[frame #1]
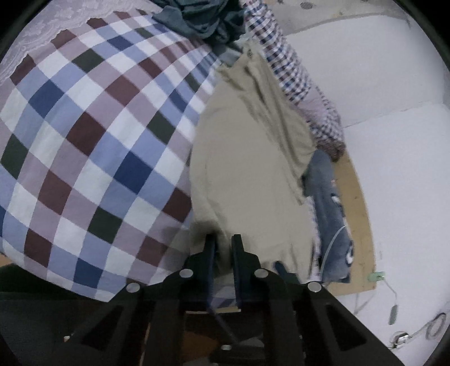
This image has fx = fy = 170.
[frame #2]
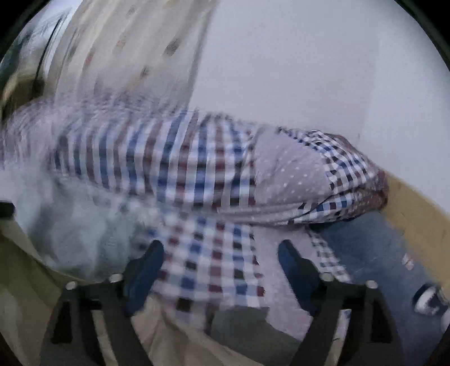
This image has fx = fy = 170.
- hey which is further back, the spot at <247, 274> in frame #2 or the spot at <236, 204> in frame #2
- the spot at <236, 204> in frame #2
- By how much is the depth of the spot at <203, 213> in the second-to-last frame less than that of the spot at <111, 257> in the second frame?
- 52 mm
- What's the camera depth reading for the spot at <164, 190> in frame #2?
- 416 mm
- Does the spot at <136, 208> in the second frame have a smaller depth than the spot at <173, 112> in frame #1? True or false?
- false
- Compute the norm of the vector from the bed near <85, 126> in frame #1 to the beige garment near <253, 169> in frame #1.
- 214 mm
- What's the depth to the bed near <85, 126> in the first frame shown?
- 88 mm
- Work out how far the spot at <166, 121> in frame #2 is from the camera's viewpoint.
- 407 mm
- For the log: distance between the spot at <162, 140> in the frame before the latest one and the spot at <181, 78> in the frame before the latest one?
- 97 mm
